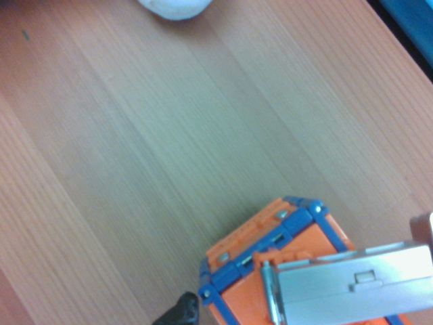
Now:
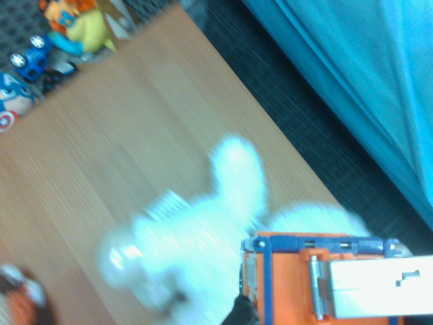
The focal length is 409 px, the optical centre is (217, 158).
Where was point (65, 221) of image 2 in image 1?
out of view
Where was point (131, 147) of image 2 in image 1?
out of view
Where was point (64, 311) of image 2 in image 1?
out of view
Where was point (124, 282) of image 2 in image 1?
out of view
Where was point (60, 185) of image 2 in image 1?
out of view
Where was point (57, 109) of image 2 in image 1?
out of view
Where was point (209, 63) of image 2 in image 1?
out of view
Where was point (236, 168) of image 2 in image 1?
out of view
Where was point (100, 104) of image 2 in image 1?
out of view
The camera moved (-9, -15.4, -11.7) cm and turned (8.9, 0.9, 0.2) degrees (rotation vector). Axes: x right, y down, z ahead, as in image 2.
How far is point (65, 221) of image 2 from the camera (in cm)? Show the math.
Match in image 1: out of view, so can't triangulate
Estimated depth ≈ 41.3 cm
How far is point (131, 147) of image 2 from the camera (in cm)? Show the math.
Match in image 1: out of view, so can't triangulate
Estimated depth ≈ 43.5 cm
